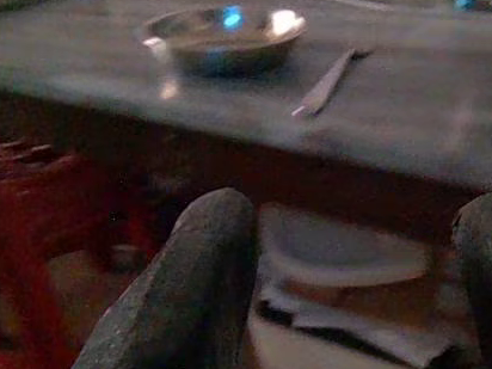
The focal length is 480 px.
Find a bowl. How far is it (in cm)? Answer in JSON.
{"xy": [240, 28], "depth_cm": 44.1}
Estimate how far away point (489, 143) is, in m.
0.297
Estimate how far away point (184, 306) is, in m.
0.063
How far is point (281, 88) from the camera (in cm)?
36.3
